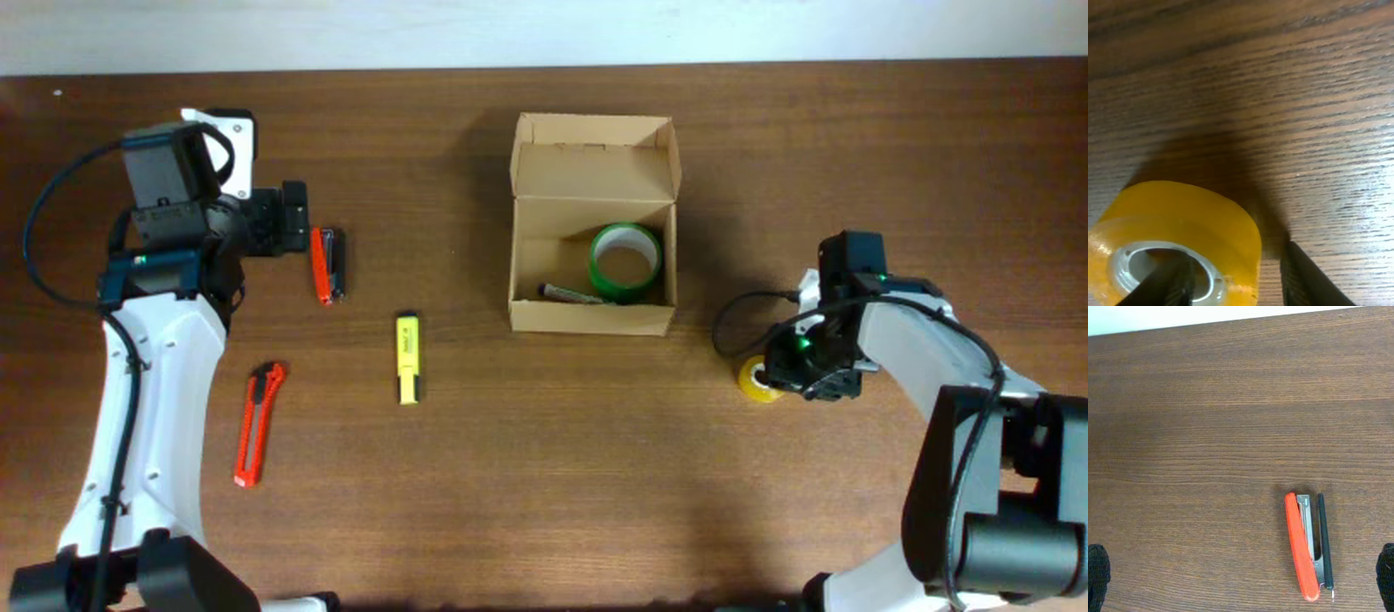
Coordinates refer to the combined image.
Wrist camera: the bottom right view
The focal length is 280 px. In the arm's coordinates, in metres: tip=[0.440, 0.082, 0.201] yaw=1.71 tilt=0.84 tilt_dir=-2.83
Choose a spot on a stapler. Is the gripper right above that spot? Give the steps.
Stapler: at (1307, 546)
Spot straight below the gripper: (1281, 562)
Error right in the picture ≈ 0.027 m
Error up in the picture ≈ 0.015 m
Picture right, in the arm's axes = (cos(yaw), sin(yaw)) = (cos(1.71), sin(1.71)) = (-0.139, 0.990)
Picture up, in the arm's axes = (-sin(yaw), cos(yaw)) = (-0.990, -0.139)
Move = error right * picture right + error up * picture up = 0.027 * (-0.139, 0.990) + 0.015 * (-0.990, -0.139) = (-0.019, 0.025) m
Target = tip + move = (0.440, 0.082) + (-0.019, 0.025) = (0.421, 0.107) m
Distance to move = sqrt((-0.019)^2 + 0.025^2) = 0.031 m
Lined up (within 0.02 m)? 0.031 >= 0.02, so no
